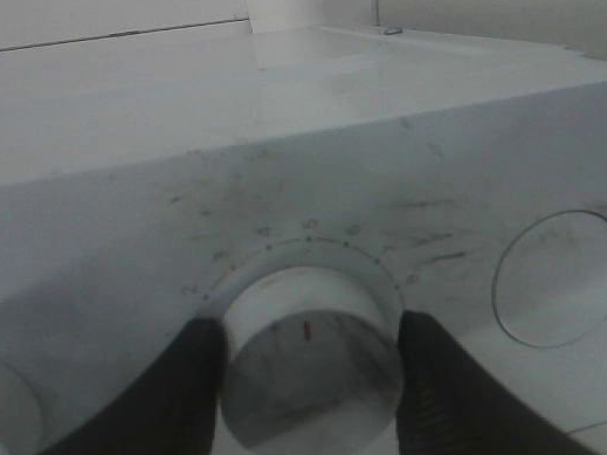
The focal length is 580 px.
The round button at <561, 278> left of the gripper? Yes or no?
No.
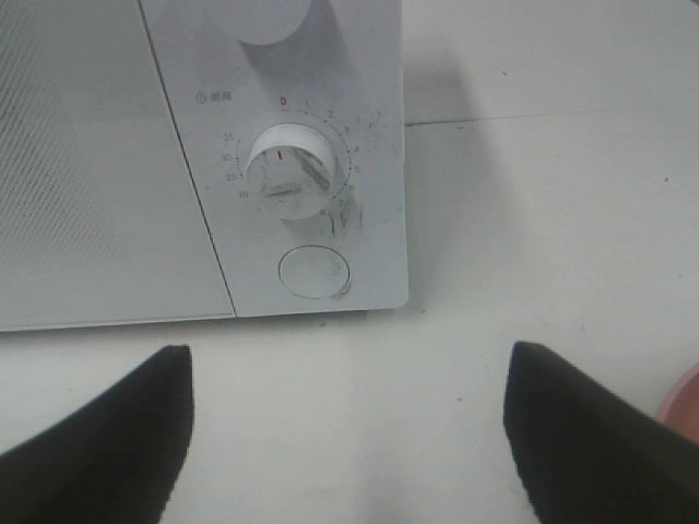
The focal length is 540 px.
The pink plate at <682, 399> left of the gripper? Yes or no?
No.
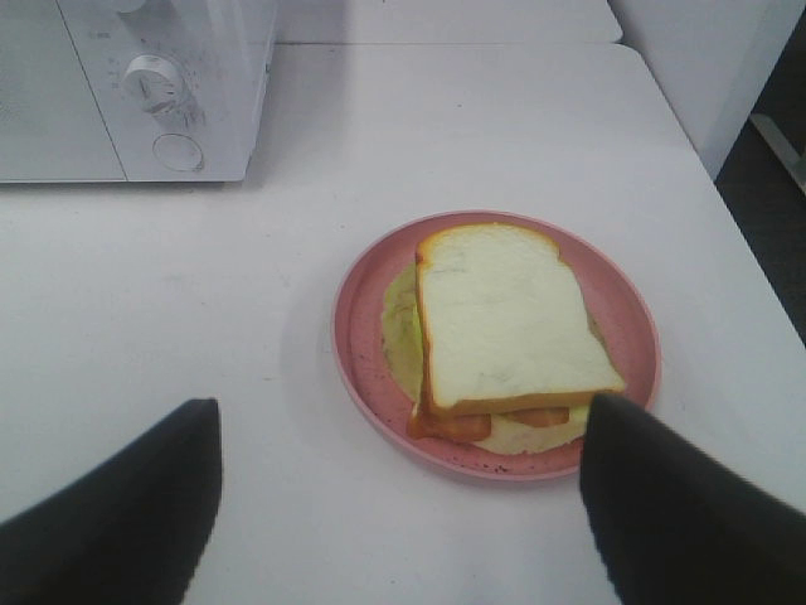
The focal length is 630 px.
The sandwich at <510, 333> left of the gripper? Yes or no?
No.
